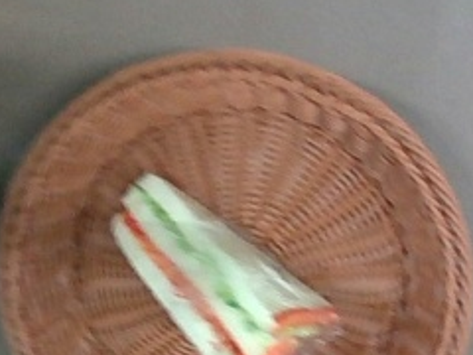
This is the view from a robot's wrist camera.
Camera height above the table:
50.1 cm
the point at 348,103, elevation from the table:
5.5 cm
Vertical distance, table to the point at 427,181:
5.5 cm
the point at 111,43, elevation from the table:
0.0 cm
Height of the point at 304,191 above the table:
1.6 cm
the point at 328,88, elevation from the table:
5.4 cm
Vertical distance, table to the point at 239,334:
12.5 cm
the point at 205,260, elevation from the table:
8.9 cm
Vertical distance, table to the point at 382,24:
0.0 cm
